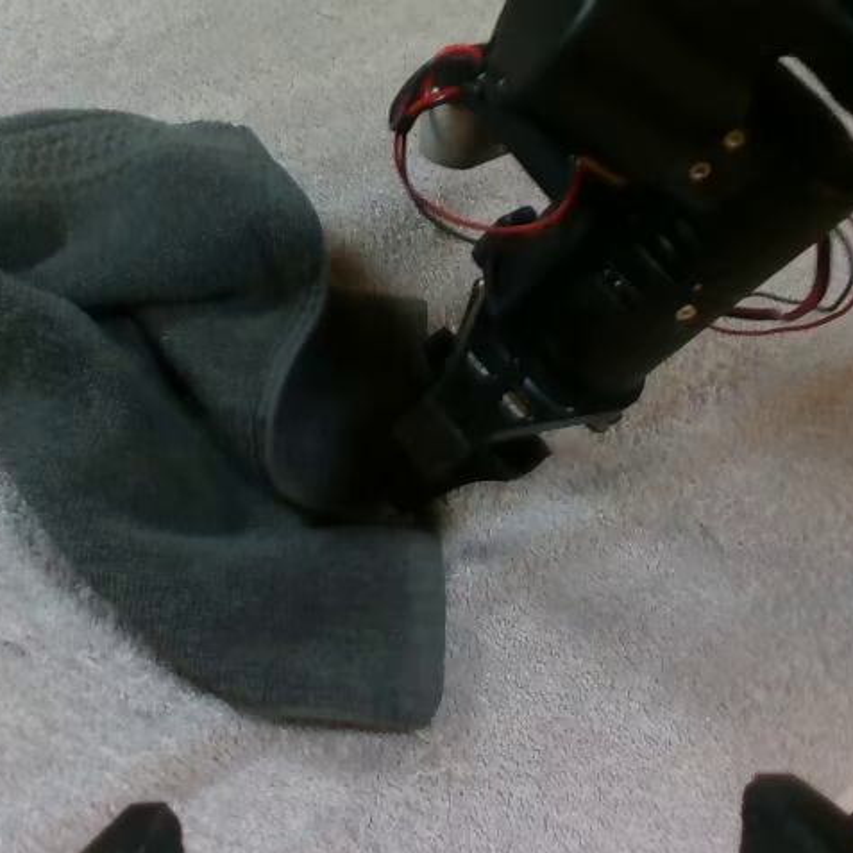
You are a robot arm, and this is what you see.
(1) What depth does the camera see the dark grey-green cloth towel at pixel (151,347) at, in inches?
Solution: Around 14.6 inches.
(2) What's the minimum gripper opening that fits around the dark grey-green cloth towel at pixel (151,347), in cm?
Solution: Around 14.2 centimeters.
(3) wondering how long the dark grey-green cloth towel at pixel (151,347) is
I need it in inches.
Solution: Around 9.6 inches.
